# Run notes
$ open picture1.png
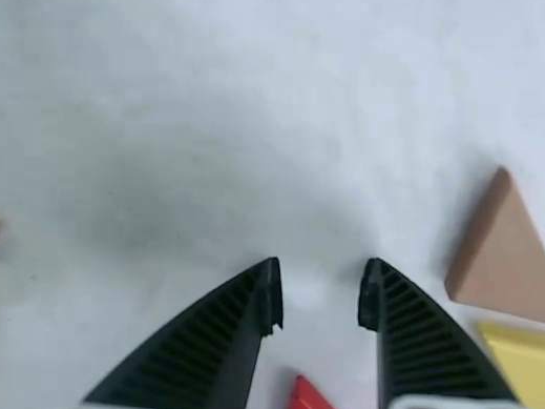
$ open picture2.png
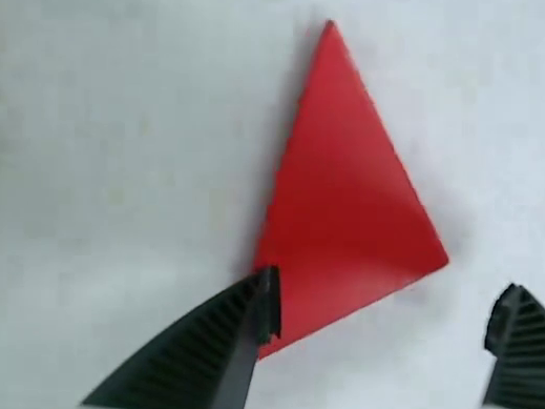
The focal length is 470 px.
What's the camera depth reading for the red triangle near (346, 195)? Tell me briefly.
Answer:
Approximately 0.122 m.
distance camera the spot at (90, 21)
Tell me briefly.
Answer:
0.115 m or so.
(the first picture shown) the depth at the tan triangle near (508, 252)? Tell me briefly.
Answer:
Depth: 0.105 m.
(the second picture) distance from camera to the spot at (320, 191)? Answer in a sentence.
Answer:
It's roughly 0.121 m from the lens.
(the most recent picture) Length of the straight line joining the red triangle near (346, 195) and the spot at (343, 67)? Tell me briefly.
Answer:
About 0.032 m apart.
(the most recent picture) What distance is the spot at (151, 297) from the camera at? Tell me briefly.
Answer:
Looks like 0.135 m.
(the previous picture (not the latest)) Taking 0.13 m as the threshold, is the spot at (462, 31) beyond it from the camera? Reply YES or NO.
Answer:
NO.
